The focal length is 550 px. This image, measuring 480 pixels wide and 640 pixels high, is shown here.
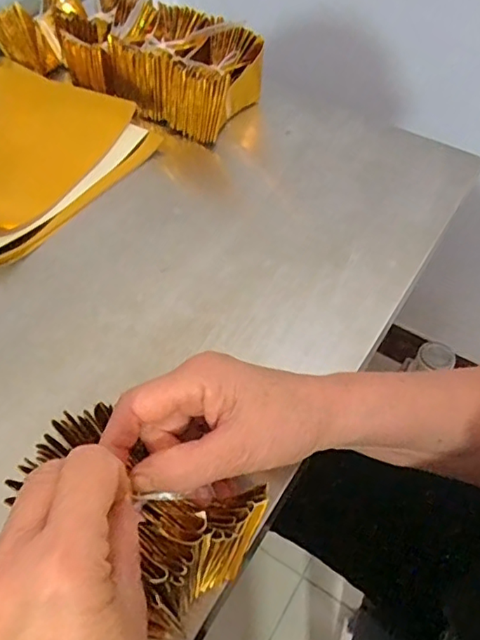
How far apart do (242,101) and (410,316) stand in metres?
0.680

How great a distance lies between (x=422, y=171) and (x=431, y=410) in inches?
11.42

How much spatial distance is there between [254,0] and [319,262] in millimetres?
598

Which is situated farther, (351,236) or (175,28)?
(175,28)

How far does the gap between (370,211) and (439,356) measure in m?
0.562

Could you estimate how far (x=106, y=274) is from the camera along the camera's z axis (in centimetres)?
45.5

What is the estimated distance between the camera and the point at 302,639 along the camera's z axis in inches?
37.69

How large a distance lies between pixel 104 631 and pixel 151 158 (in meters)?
0.439

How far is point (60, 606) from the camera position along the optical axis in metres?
0.195

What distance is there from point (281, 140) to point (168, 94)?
0.405 feet

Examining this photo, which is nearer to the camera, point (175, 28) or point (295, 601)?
point (175, 28)

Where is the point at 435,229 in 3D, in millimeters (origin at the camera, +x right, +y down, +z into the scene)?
(171, -80, 472)

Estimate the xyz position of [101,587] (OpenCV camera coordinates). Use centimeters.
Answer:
(-5.0, 9.7, 20.4)

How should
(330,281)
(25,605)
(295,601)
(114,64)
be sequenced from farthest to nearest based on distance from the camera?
(295,601), (114,64), (330,281), (25,605)

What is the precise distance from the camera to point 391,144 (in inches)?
21.55

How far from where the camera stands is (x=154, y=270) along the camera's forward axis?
0.461m

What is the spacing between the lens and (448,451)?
13.28 inches

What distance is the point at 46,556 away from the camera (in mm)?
199

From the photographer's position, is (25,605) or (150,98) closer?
(25,605)

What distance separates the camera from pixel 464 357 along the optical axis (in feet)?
3.693

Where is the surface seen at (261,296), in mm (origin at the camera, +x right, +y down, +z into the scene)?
(17, -19, 443)

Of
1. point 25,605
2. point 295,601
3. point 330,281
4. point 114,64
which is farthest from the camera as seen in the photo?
point 295,601

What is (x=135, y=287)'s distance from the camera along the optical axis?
17.68 inches
